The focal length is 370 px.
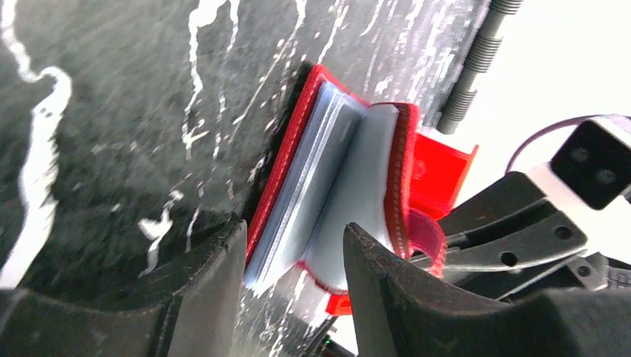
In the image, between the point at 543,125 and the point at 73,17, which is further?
the point at 543,125

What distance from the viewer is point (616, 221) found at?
209 millimetres

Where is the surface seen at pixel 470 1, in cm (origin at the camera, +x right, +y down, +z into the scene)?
(18.5, -21.1, 44.6)

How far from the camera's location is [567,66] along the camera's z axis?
68.9cm

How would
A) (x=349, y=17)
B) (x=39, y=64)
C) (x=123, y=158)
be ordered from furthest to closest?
(x=349, y=17), (x=123, y=158), (x=39, y=64)

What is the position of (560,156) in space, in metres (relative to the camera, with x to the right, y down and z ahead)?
(0.148, -0.013, 0.227)

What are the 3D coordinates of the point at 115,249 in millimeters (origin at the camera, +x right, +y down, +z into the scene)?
(-52, 18, 91)

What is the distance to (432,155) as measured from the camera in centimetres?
34.7

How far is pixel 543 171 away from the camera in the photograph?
23.4 centimetres

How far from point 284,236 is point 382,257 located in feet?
0.215

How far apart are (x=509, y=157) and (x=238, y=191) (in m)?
0.727

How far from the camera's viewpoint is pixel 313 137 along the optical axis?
15.2 cm

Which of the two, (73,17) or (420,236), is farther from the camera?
(420,236)

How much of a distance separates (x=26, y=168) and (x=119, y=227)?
0.030 metres

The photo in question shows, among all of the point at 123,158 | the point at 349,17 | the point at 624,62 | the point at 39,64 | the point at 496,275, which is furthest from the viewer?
the point at 624,62

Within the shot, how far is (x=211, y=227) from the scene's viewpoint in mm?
130

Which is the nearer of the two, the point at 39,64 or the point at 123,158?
the point at 39,64

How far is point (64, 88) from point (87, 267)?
4.5 centimetres

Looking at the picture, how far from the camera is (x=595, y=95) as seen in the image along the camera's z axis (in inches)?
26.66

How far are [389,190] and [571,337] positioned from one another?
0.120 meters

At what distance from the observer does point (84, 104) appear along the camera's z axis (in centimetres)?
6.8

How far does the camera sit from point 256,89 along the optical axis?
119 millimetres

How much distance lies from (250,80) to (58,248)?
0.225 ft
